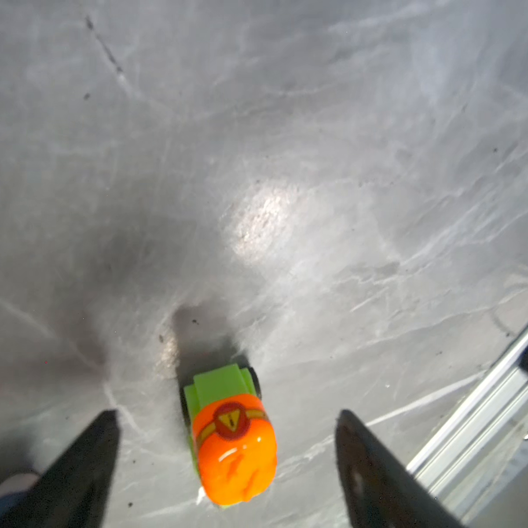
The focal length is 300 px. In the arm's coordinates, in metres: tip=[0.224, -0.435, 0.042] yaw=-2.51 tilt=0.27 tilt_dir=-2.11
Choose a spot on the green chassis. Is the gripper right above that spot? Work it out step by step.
Green chassis: at (221, 383)
Where the gripper would land: (224, 429)
Gap right in the image ~ 0.002 m
Gap up in the image ~ 0.005 m
Image right, in the arm's axes = (cos(yaw), sin(yaw)) = (cos(-2.51), sin(-2.51)) = (-0.807, -0.590)
Image up, in the arm's axes = (-sin(yaw), cos(yaw)) = (0.590, -0.807)
Move = gap right * image right + gap up * image up = 0.002 * (-0.807, -0.590) + 0.005 * (0.590, -0.807) = (0.001, -0.005) m
Target = tip + move = (0.224, -0.435) + (0.001, -0.005) = (0.225, -0.440) m
Distance to move = sqrt(0.001**2 + (-0.005)**2) = 0.005 m
Lined up (within 0.02 m)? 0.005 < 0.02, so yes
